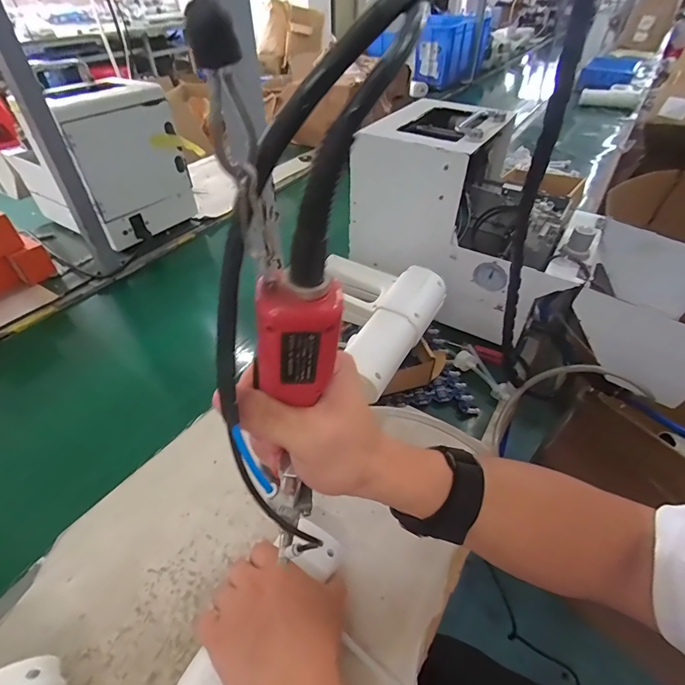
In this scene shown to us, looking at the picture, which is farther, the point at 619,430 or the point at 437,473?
the point at 619,430

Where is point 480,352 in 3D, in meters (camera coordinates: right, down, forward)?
(0.211, 0.015, 0.611)

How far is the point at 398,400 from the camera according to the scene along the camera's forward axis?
0.552 metres

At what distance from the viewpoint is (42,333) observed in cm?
84.5

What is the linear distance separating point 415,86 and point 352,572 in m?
1.741

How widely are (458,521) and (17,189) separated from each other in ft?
4.082

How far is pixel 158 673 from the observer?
34.3 centimetres

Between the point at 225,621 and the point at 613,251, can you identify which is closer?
the point at 225,621

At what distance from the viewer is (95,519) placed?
42.3cm

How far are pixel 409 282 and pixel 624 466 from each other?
0.513m

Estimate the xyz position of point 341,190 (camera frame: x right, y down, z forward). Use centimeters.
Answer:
(-0.1, -22.8, 60.1)

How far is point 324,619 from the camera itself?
31.1 centimetres

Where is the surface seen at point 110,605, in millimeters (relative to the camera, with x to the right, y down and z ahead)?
(-219, 248, 377)

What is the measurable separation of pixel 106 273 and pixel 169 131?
31.4 centimetres

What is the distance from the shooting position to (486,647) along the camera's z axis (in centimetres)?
56.7

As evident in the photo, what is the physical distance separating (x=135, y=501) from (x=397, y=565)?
0.941 feet

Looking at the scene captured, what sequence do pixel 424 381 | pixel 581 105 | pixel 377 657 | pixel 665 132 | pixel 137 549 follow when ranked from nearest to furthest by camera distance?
pixel 377 657 < pixel 137 549 < pixel 424 381 < pixel 665 132 < pixel 581 105

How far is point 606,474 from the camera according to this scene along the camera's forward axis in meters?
0.727

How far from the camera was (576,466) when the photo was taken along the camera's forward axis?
76.8 cm

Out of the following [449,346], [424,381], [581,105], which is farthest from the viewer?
[581,105]

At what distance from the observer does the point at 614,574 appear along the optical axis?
0.291 metres

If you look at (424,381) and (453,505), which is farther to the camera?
(424,381)

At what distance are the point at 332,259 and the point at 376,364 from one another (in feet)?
0.735
